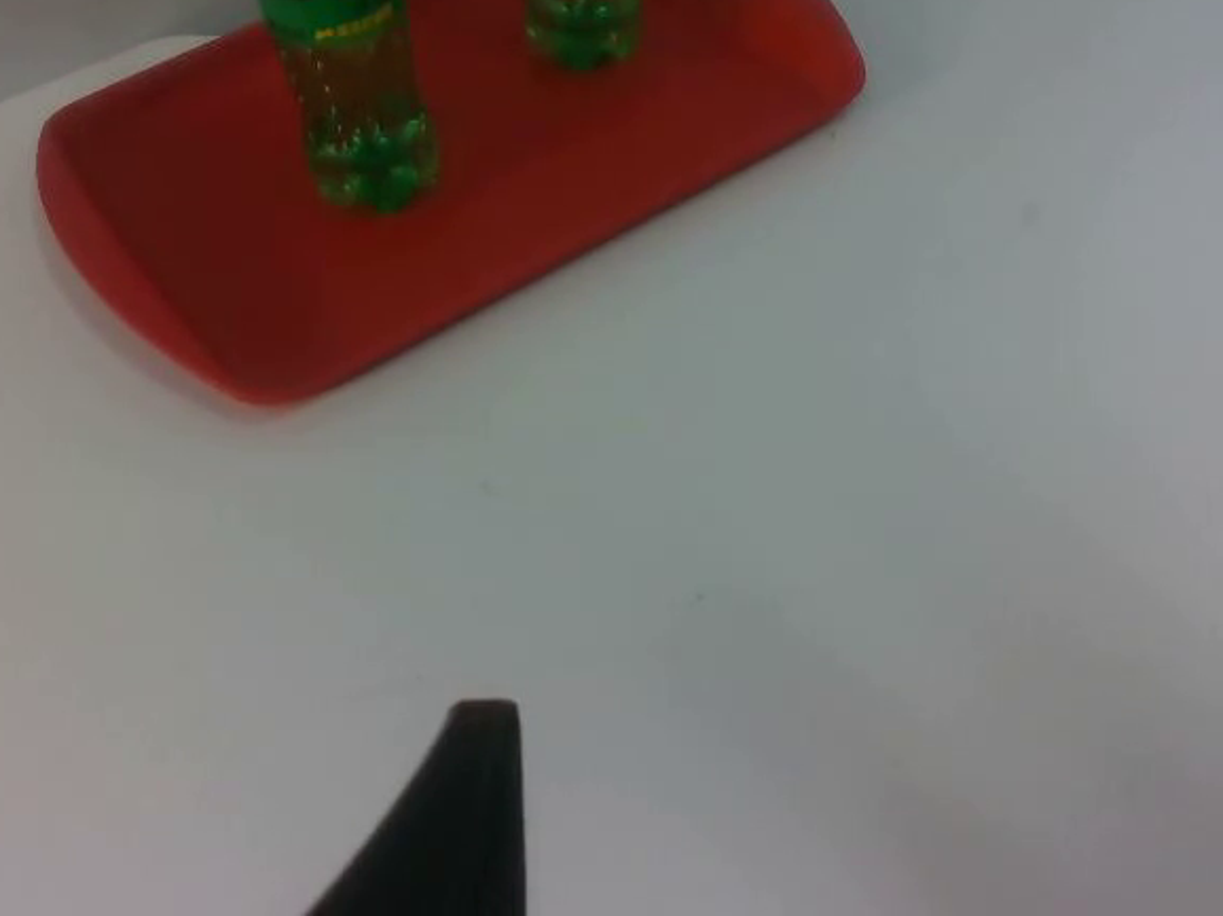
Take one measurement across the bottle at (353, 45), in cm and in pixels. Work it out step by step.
True size: about 5.5 cm
Edge pixels: (283, 63), (408, 32)
Size in the image = sqrt((408 - 283)^2 + (63 - 32)^2) = 129 px
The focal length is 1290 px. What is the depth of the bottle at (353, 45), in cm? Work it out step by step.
Depth = focal length * true size / size in the image = 1290 * 5.5 / 129 = 55.0 cm
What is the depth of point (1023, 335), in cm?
53.1
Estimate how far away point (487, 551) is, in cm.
48.6
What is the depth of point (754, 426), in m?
0.513
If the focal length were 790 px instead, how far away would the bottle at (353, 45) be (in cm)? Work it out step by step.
Depth = focal length * true size / size in the image = 790 * 5.5 / 129 = 33.7 cm
